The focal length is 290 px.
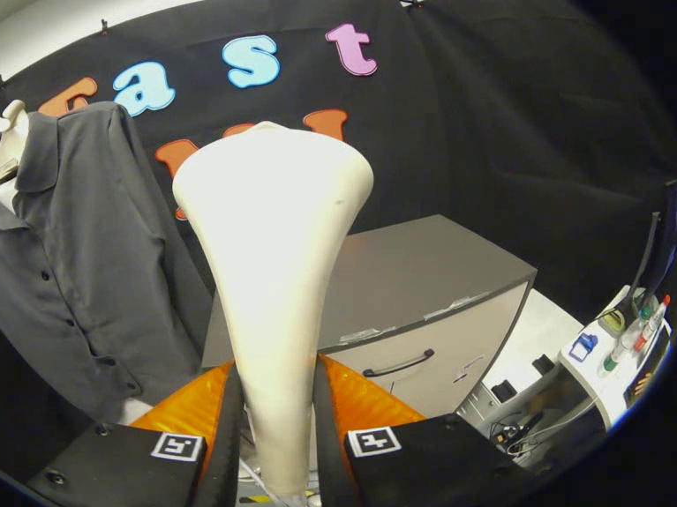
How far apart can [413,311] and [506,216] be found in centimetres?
91.5

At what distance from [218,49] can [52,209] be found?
0.917 metres

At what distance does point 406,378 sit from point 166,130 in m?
1.097

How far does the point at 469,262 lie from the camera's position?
488 mm

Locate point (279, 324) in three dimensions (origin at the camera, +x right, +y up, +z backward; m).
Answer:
(-0.024, -0.034, -0.115)

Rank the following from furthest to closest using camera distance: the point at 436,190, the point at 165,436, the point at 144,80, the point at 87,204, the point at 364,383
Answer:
the point at 436,190
the point at 144,80
the point at 87,204
the point at 364,383
the point at 165,436

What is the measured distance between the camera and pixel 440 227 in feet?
2.114

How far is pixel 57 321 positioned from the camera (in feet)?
1.026

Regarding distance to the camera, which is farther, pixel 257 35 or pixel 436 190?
pixel 436 190

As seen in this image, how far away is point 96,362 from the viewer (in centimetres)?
36.2

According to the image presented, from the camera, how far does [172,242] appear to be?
373 millimetres

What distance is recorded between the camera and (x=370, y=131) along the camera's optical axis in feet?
3.576

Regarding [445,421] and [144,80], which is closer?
[445,421]

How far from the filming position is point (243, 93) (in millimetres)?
845

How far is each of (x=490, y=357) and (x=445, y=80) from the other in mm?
1244

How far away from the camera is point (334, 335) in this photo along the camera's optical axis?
393 mm

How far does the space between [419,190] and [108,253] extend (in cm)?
122.3

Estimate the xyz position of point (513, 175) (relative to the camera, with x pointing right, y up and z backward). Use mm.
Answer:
(716, 336, -959)

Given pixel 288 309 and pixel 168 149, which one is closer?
pixel 288 309

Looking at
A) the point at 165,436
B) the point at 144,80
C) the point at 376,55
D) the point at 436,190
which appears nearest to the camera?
the point at 165,436

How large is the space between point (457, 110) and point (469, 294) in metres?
1.072

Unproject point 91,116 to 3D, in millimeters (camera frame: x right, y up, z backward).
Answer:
(-354, 240, -264)

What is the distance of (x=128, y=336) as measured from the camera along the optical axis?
1.218 ft
